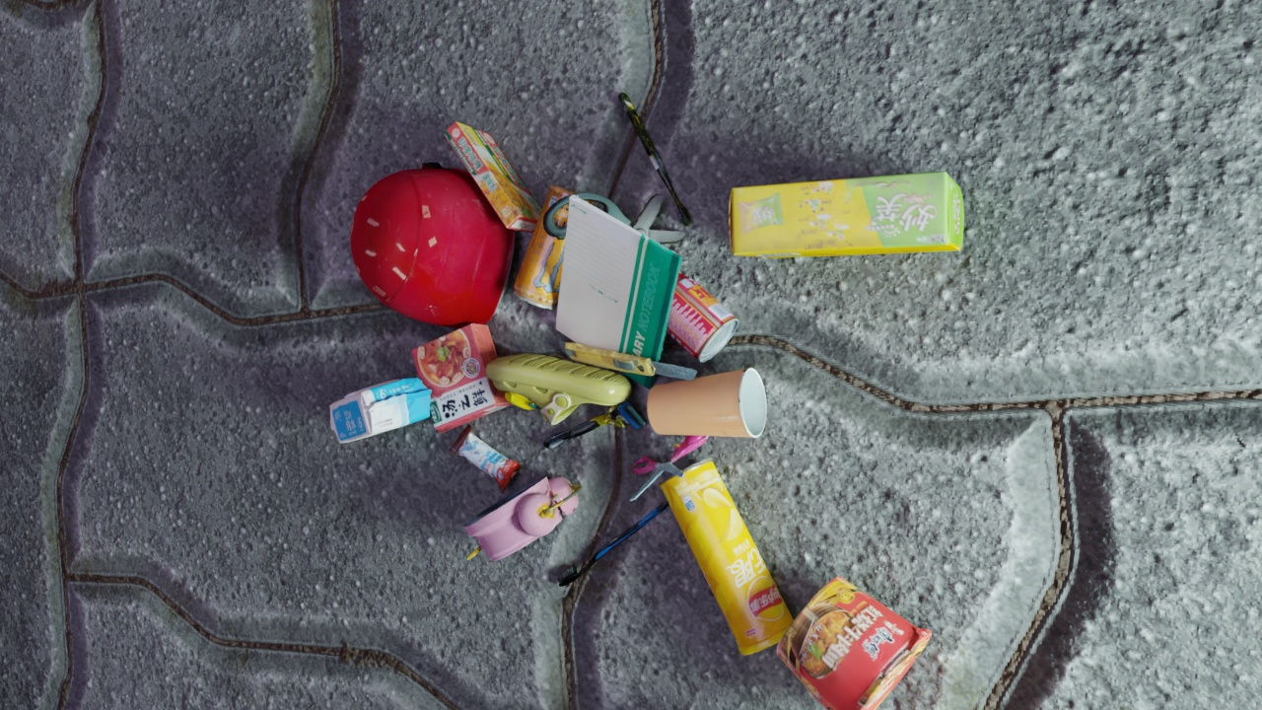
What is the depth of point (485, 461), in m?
1.172
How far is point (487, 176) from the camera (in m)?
1.127
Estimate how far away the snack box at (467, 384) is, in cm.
119.2
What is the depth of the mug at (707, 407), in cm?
103.5
